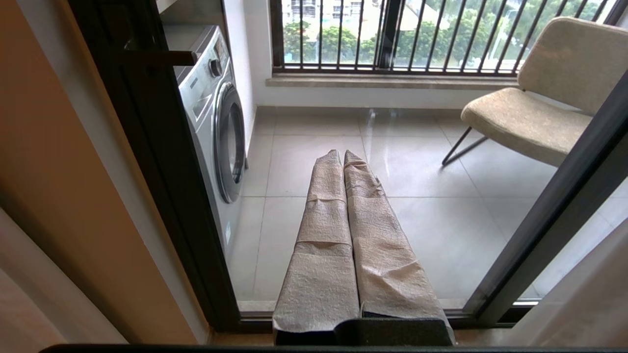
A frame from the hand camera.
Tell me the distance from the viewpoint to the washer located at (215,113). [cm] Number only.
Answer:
107.2
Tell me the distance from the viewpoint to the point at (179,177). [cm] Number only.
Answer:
68.7
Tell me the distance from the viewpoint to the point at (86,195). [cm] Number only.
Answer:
59.2
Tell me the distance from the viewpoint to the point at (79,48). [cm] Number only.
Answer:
49.0
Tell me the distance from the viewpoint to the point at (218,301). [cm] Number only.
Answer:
104.6
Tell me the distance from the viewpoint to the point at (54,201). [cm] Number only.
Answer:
60.1
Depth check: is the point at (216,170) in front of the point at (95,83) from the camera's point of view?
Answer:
No
